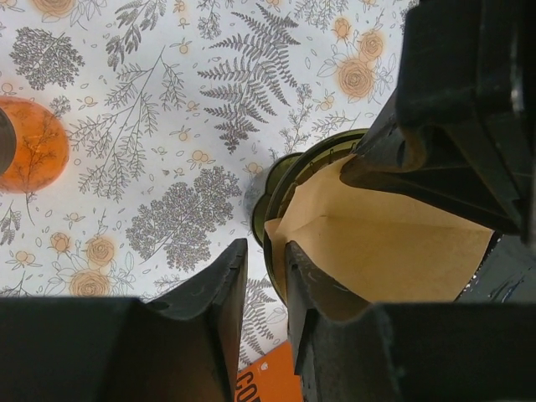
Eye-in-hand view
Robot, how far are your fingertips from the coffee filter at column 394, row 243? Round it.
3 inches
